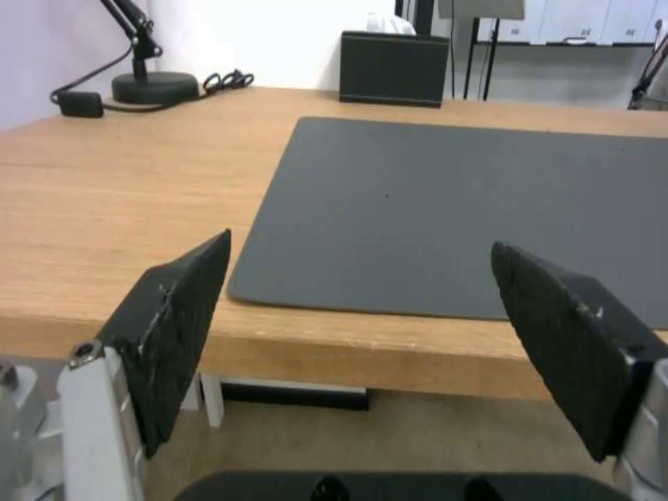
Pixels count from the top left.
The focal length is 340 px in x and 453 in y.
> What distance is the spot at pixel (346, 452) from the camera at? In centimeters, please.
About 102.6 cm.
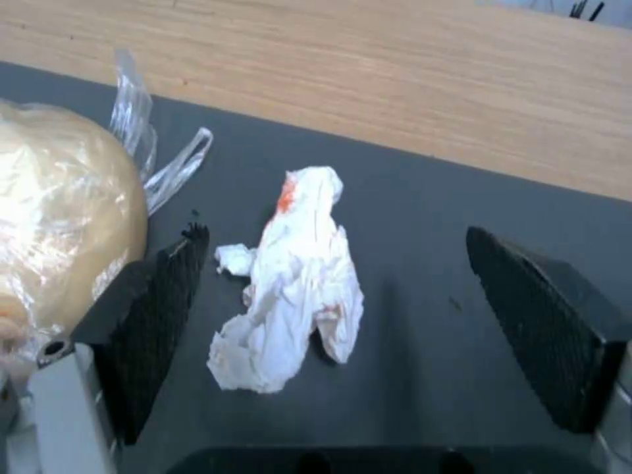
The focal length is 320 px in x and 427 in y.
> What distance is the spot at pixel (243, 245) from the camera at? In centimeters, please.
About 16.5 cm.
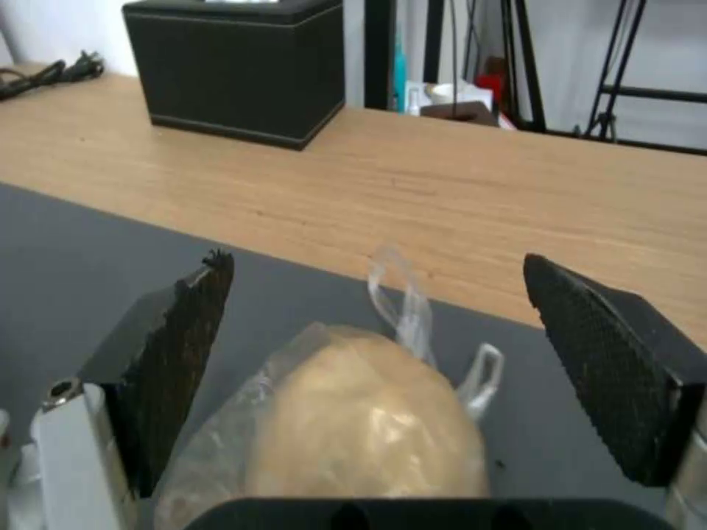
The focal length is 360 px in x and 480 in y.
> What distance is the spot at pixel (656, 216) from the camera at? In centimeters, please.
About 26.0 cm.
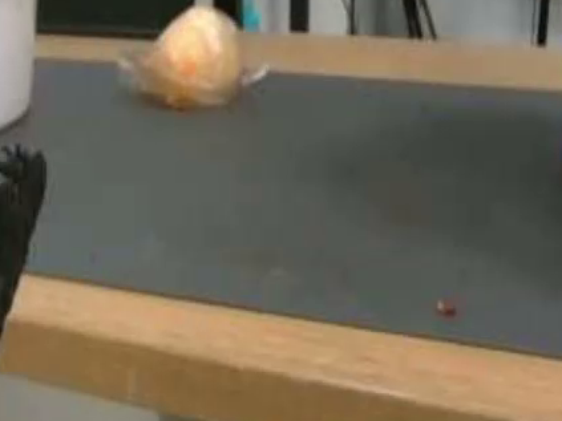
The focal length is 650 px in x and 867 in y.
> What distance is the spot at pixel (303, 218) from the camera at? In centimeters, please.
About 37.0 cm.
